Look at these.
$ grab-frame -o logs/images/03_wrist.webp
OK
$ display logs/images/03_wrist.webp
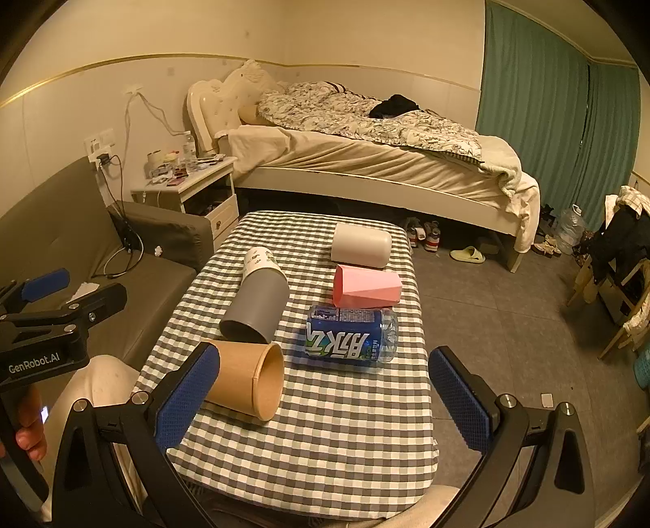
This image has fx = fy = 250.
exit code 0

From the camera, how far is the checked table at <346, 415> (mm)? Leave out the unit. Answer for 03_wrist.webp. 254
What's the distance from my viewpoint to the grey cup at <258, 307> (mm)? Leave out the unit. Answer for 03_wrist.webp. 301
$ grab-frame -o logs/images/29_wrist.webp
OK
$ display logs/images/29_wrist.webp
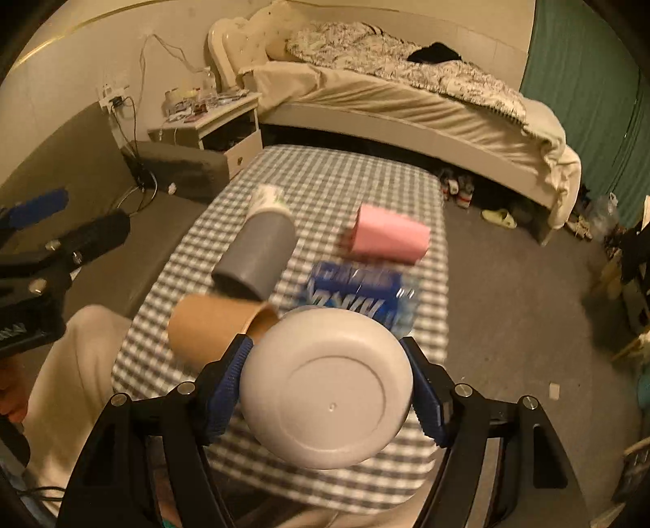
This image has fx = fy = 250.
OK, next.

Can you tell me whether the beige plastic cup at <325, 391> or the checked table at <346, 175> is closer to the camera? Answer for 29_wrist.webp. beige plastic cup
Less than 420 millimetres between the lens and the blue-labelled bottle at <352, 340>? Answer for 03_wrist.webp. Yes.
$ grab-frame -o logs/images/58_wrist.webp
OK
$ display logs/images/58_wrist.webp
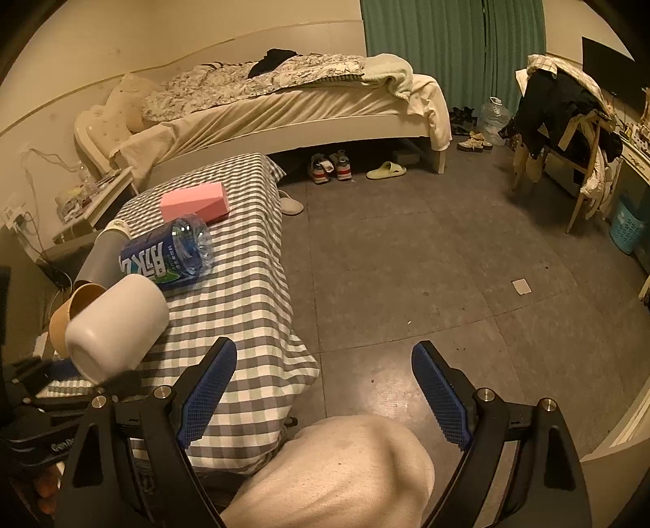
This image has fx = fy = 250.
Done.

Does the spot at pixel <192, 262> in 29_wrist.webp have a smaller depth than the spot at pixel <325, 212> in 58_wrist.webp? Yes.
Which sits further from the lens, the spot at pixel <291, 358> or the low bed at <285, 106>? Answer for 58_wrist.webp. low bed at <285, 106>
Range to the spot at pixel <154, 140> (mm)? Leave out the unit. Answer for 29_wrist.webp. 903
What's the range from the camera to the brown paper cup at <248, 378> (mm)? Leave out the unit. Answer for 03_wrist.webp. 208
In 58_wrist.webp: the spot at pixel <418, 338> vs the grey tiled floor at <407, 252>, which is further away grey tiled floor at <407, 252>
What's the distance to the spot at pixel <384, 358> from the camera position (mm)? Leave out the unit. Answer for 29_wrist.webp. 83
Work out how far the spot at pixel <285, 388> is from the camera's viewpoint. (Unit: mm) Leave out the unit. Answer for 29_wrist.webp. 78
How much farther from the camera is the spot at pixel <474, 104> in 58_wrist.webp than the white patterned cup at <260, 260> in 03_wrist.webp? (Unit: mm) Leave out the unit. 1911
